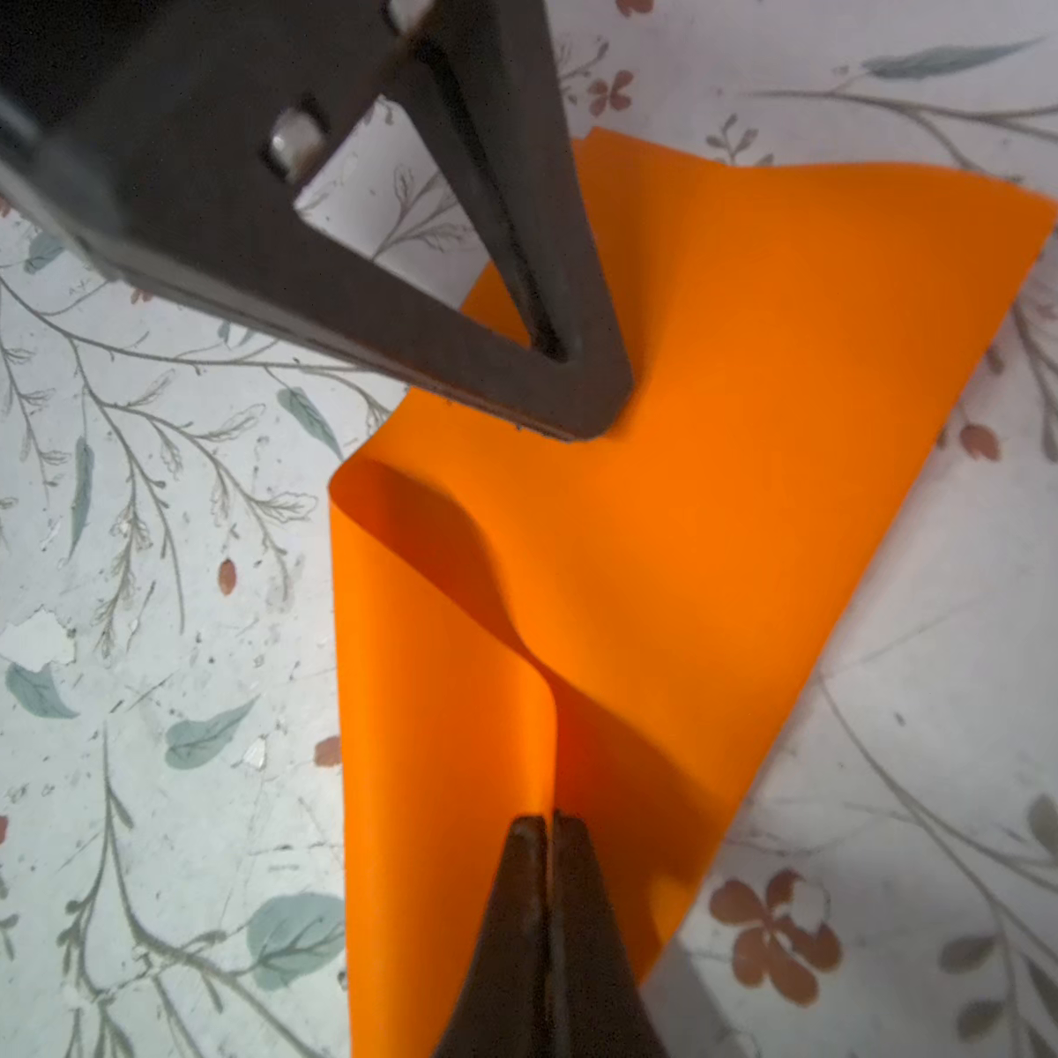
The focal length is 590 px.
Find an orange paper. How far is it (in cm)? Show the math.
Pixel: (593, 600)
Edge pixels: (350, 995), (791, 168)
Size in pixels = sqrt((791 - 350)^2 + (995 - 168)^2) = 937 px
True size ≈ 16.3 cm
Depth = focal length * true size / size in pixels = 590 * 16.3 / 937 = 10.3 cm
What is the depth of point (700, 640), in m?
0.098
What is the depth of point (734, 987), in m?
0.087
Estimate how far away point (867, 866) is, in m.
0.085
